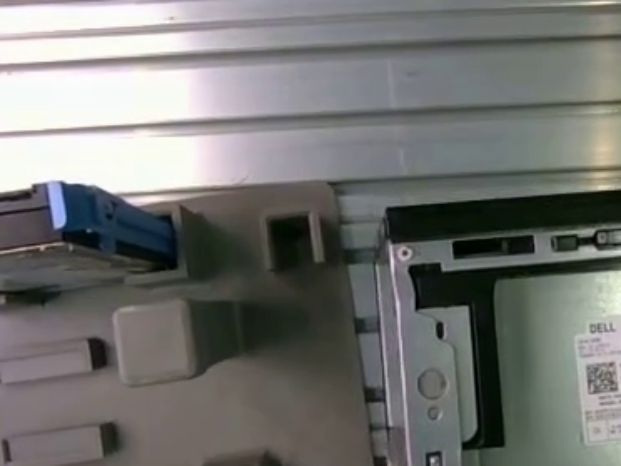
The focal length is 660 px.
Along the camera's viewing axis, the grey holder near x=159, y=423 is 370 millimetres out.
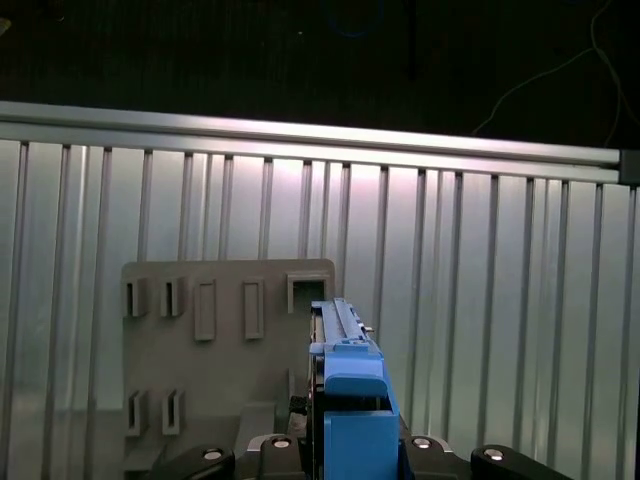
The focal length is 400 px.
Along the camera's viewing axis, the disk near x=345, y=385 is 109 millimetres out.
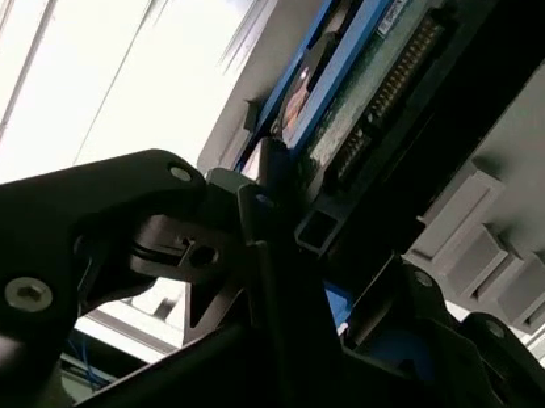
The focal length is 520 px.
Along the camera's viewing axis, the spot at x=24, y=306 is 67 millimetres out.
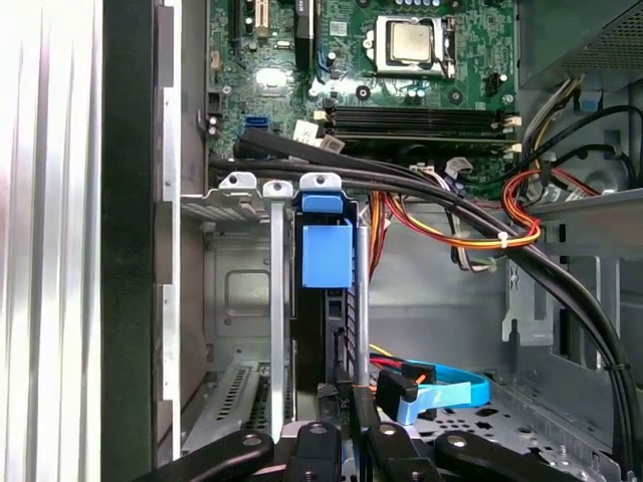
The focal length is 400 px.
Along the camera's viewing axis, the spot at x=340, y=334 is 171 millimetres out.
